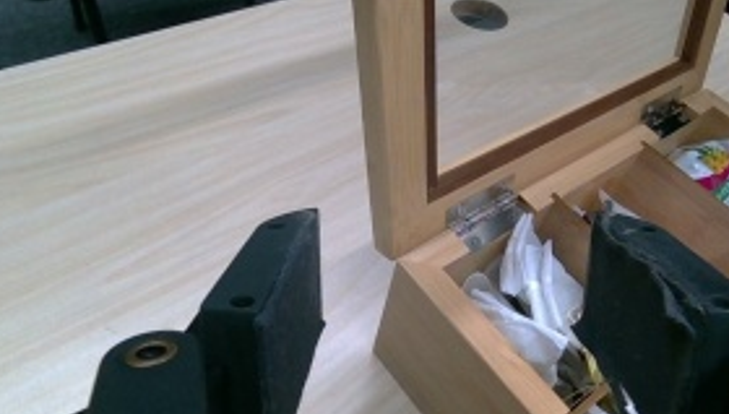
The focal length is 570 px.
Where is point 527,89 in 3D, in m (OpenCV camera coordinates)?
(0.067, -0.048, 0.230)

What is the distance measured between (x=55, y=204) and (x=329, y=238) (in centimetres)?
14.0

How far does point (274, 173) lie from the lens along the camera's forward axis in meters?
0.333

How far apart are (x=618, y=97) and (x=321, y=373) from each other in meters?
0.191

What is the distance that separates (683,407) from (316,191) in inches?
10.54

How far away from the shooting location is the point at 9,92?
0.353m

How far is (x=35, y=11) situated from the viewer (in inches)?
56.77

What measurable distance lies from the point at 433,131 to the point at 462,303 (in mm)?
61

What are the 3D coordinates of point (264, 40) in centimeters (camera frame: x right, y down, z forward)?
(-7.1, -11.9, 41.6)

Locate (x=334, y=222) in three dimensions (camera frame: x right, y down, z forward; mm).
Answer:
(-16, 9, 314)

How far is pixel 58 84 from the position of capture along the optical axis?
362mm

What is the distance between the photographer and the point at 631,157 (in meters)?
0.265

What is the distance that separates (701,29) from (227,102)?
27.6cm

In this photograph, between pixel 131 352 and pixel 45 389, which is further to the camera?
pixel 45 389

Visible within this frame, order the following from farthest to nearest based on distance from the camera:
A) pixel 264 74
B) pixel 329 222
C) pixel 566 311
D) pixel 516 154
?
1. pixel 264 74
2. pixel 329 222
3. pixel 516 154
4. pixel 566 311

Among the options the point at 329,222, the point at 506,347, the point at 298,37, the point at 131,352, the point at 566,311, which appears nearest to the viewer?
the point at 131,352

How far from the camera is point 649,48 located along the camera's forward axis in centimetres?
27.3

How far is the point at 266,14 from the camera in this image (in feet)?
1.439

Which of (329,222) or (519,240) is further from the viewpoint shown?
(329,222)

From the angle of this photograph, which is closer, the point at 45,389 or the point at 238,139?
the point at 45,389

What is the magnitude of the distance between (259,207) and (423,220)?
0.130 m

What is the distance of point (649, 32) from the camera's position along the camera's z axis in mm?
268

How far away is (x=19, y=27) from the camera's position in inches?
55.03
